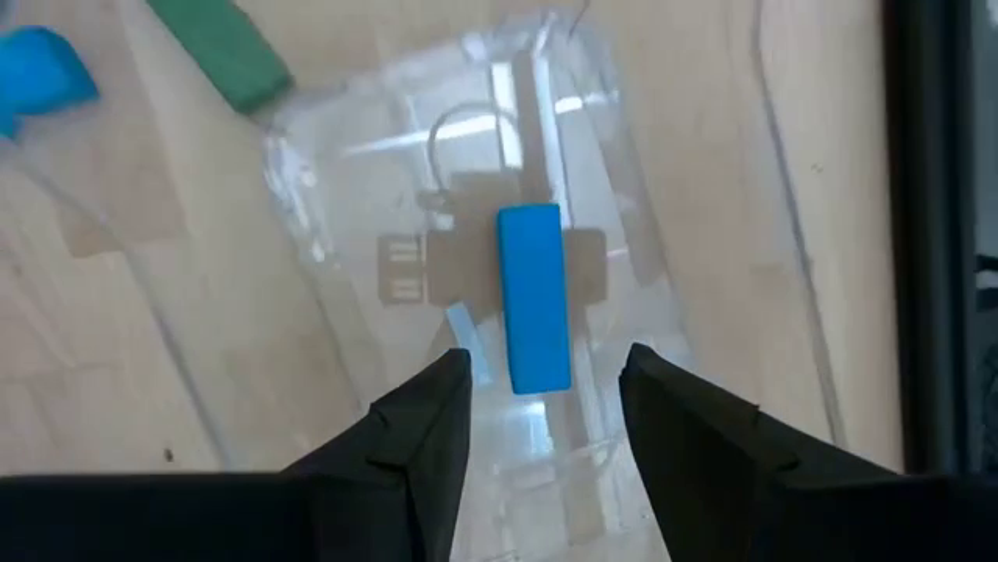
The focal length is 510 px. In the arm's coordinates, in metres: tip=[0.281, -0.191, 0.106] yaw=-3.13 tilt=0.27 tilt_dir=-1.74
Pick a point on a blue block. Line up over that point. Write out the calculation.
Blue block: at (527, 225)
Going straight down, the gripper lands at: (520, 310)
Offset right in the picture ≈ 0.003 m
Offset up in the picture ≈ 0.032 m
Picture right, in the arm's axes = (cos(yaw), sin(yaw)) = (cos(-3.13), sin(-3.13)) = (-1.000, -0.012)
Picture up, in the arm's axes = (-sin(yaw), cos(yaw)) = (0.012, -1.000)
Move = offset right × picture right + offset up × picture up = 0.003 × (-1.000, -0.012) + 0.032 × (0.012, -1.000) = (-0.003, -0.032) m
Target = tip + move = (0.281, -0.191) + (-0.003, -0.032) = (0.278, -0.223) m
Length of the move = √((-0.003)² + (-0.032)²) = 0.032 m
Already lined up (within 0.02 m)? 0.032 ≥ 0.02, so no
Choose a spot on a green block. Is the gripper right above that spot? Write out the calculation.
Green block: at (212, 28)
Going straight down, the gripper lands at: (520, 310)
Offset right in the picture ≈ -0.113 m
Offset up in the picture ≈ 0.102 m
Picture right, in the arm's axes = (cos(yaw), sin(yaw)) = (cos(-3.13), sin(-3.13)) = (-1.000, -0.012)
Picture up, in the arm's axes = (-sin(yaw), cos(yaw)) = (0.012, -1.000)
Move = offset right × picture right + offset up × picture up = -0.113 × (-1.000, -0.012) + 0.102 × (0.012, -1.000) = (0.114, -0.101) m
Target = tip + move = (0.281, -0.191) + (0.114, -0.101) = (0.395, -0.292) m
Length of the move = √(0.114² + (-0.101)²) = 0.152 m
Lined up (within 0.02 m)? 0.152 ≥ 0.02, so no
